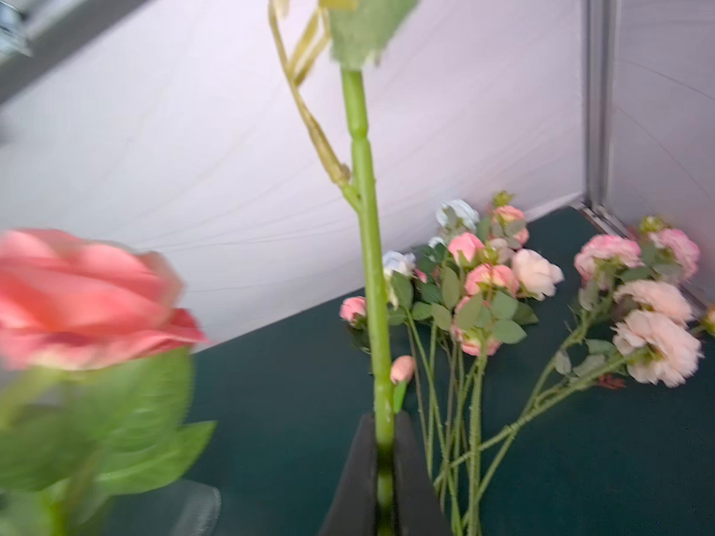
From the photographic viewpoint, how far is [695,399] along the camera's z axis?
29.3cm

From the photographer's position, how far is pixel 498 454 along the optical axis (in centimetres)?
35.1

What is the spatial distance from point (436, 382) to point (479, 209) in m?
0.333

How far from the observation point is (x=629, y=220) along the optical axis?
0.487 meters

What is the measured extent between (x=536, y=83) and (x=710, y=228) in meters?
0.305

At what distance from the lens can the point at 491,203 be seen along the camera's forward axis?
0.584 metres

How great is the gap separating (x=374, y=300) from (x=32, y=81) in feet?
2.051

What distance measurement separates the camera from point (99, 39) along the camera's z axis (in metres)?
0.415

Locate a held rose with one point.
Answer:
(370, 278)

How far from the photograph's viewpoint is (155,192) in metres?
0.548

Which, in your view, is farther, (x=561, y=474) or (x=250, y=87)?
(x=250, y=87)

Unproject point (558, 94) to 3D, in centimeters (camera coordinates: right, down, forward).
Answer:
(33.4, -27.1, 46.4)

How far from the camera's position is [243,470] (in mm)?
518

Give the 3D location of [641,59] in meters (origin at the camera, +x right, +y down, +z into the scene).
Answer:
(0.384, -0.265, 0.365)

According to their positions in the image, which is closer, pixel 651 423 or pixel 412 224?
pixel 651 423

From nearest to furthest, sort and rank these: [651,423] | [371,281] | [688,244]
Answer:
[371,281]
[651,423]
[688,244]

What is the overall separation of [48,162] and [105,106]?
0.479 feet

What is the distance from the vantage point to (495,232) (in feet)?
1.611
